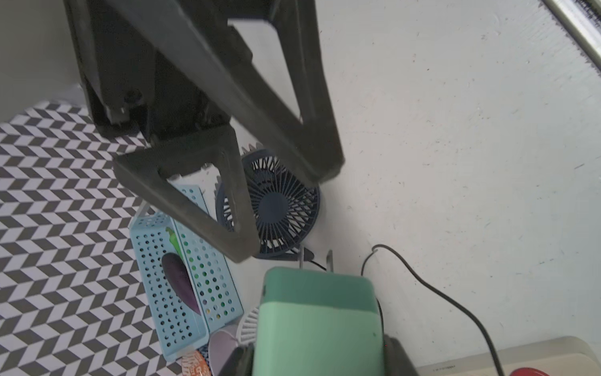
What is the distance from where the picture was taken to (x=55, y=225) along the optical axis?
506mm

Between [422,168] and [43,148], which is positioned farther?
[43,148]

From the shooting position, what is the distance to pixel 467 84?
0.274 meters

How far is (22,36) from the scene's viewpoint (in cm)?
7.6

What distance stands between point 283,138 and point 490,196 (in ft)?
0.884

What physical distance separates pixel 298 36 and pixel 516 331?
0.319 metres

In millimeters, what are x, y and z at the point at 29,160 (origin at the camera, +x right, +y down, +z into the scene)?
(-570, -54, 521)

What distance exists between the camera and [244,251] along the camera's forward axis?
140mm

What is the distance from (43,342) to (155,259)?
0.716 feet

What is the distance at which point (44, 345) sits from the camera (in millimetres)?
423

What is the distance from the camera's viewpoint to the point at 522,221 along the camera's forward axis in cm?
25.7

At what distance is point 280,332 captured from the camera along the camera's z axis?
0.079 meters

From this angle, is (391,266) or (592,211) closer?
(592,211)

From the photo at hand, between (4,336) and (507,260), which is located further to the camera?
(4,336)

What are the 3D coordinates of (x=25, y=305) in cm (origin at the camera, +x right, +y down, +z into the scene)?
(-47.8, 19.1, 42.7)

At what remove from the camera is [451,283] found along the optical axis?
0.955 ft

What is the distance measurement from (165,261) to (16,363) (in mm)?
260
